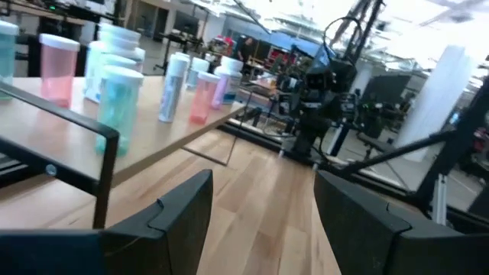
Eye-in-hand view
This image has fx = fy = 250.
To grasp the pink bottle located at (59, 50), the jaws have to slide left.
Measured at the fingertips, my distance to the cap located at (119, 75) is 121 millimetres.
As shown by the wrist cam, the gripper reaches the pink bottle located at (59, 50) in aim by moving up.
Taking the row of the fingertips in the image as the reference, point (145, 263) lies below it.
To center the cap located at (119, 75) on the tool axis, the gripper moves 92 millimetres left and 40 millimetres up.
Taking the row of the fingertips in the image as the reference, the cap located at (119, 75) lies above it.
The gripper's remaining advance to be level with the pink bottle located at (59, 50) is 124 millimetres.
